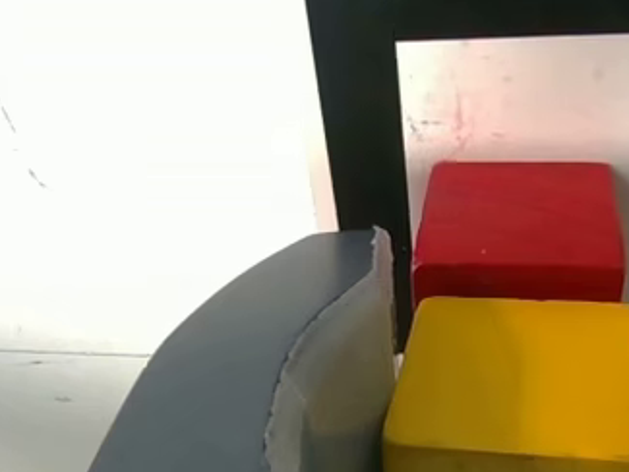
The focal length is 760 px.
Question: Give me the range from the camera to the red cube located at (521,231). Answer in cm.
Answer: roughly 14.7 centimetres

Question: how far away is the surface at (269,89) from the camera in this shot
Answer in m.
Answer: roughly 0.172 metres

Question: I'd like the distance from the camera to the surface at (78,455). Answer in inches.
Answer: roughly 10.5 inches

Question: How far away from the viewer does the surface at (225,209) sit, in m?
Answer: roughly 0.193 metres

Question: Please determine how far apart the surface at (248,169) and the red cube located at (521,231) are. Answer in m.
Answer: roughly 0.070 metres

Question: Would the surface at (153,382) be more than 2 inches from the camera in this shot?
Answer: yes

